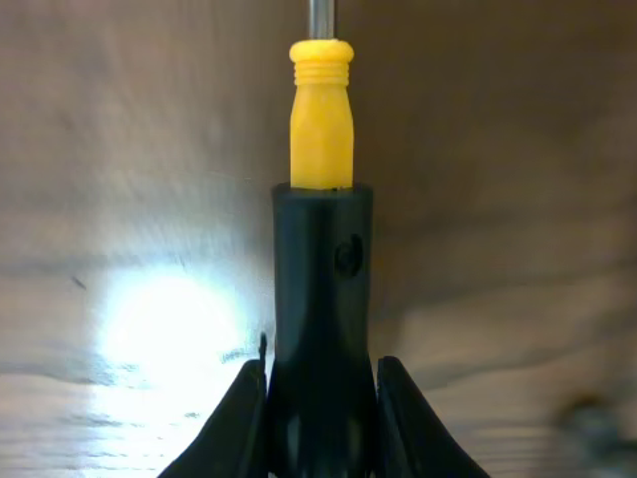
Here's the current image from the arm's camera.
* **more remote of the spot at pixel column 293, row 376 and the spot at pixel column 568, row 255:** The spot at pixel column 568, row 255
* **sensor-to-spot at pixel column 482, row 298 distance:** 4.6 inches
* **the spot at pixel column 508, row 369 camera depth:** 4.9 inches
* **the spot at pixel column 276, row 120 range from camera:** 4.1 inches
